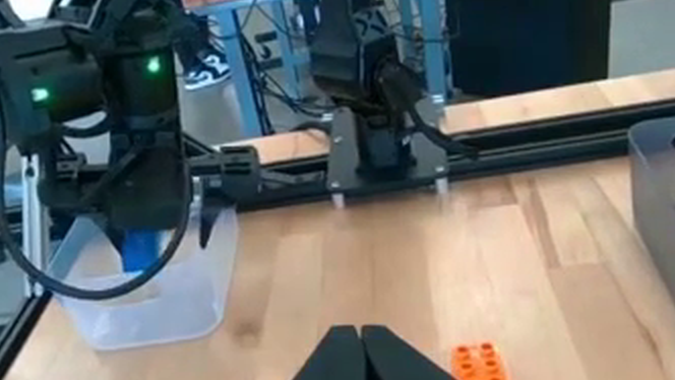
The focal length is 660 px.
| farthest of the surface at column 570, row 342 and the surface at column 539, row 5 | The surface at column 539, row 5 |
| the surface at column 275, row 378 distance from viewpoint | 19.2 inches |
| the surface at column 171, row 31 camera range | 18.3 inches |
| distance from the surface at column 539, row 5 to the surface at column 519, row 190 | 76.1 inches |
| dist the surface at column 547, row 374 to the surface at column 570, row 342 | 1.4 inches |
